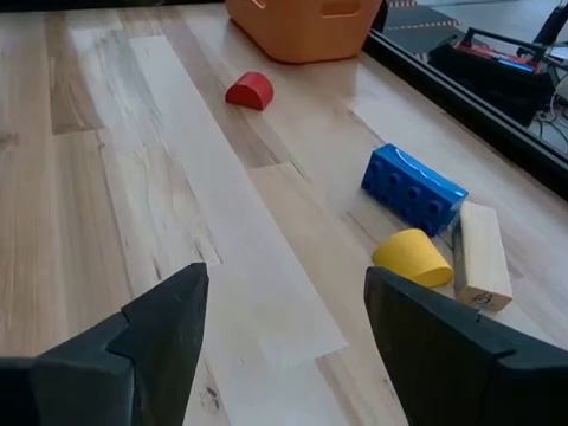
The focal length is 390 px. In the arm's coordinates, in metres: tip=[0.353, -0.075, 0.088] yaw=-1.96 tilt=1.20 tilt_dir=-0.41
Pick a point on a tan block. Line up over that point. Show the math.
Tan block: at (484, 251)
Spot straight below the gripper: (263, 411)
Gap right in the picture ≈ 0.132 m
Gap up in the picture ≈ 0.089 m
Picture right, in the arm's axes = (cos(yaw), sin(yaw)) = (cos(-1.96), sin(-1.96)) = (-0.379, -0.925)
Picture up, in the arm's axes = (-sin(yaw), cos(yaw)) = (0.925, -0.379)
Move = gap right × picture right + gap up × picture up = 0.132 × (-0.379, -0.925) + 0.089 × (0.925, -0.379) = (0.032, -0.156) m
Target = tip + move = (0.353, -0.075) + (0.032, -0.156) = (0.385, -0.231) m
Length of the move = √(0.032² + (-0.156)²) = 0.159 m
Lined up already (within 0.02 m)? 0.159 ≥ 0.02, so no
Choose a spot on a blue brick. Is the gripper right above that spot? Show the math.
Blue brick: at (413, 187)
Spot straight below the gripper: (263, 411)
Gap right in the picture ≈ 0.097 m
Gap up in the picture ≈ 0.130 m
Picture right, in the arm's axes = (cos(yaw), sin(yaw)) = (cos(-1.96), sin(-1.96)) = (-0.379, -0.925)
Picture up, in the arm's axes = (-sin(yaw), cos(yaw)) = (0.925, -0.379)
Move = gap right × picture right + gap up × picture up = 0.097 × (-0.379, -0.925) + 0.130 × (0.925, -0.379) = (0.083, -0.139) m
Target = tip + move = (0.353, -0.075) + (0.083, -0.139) = (0.436, -0.214) m
Length of the move = √(0.083² + (-0.139)²) = 0.162 m
Lined up (within 0.02 m)? 0.162 ≥ 0.02, so no
